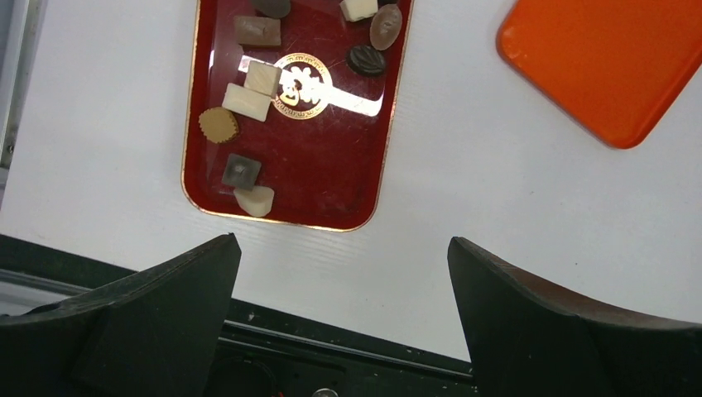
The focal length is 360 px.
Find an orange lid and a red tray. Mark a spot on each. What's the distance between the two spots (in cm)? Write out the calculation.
Orange lid: at (608, 53), depth: about 34.0 cm
Red tray: at (318, 145), depth: about 32.2 cm
Difference in the image plane: about 29.0 cm
Depth difference = 34.0 - 32.2 = 1.8 cm
Distance = sqrt(difference in the image plane^2 + depth difference^2) = sqrt(29.0^2 + 1.8^2) = 29.1 cm
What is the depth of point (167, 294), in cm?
9.3
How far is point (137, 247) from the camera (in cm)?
32.1
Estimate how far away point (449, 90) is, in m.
0.330
